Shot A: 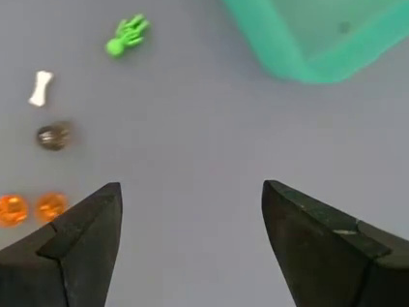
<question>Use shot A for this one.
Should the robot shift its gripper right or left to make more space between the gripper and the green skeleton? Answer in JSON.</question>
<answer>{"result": "right"}</answer>
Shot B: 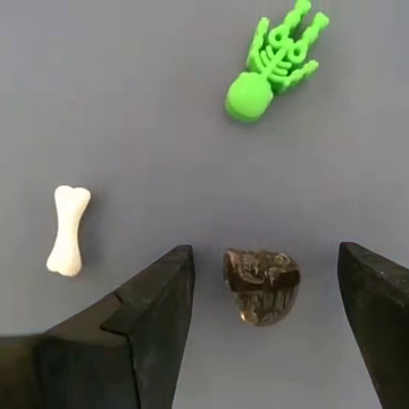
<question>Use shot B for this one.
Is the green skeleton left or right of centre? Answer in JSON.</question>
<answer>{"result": "right"}</answer>
